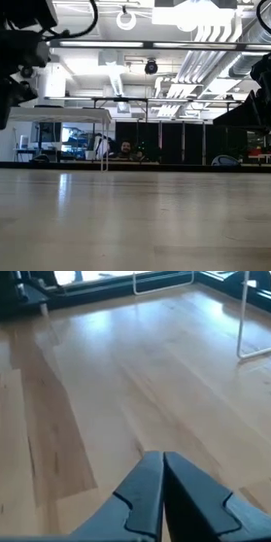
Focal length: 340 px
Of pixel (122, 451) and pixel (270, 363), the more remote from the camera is pixel (270, 363).
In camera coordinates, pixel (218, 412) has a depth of 30.1 cm.
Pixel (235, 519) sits 6.4 cm from the camera.
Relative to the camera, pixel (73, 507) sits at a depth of 22.5 cm.
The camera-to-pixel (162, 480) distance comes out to 8.4 cm.
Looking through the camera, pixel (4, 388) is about 37.3 cm away.
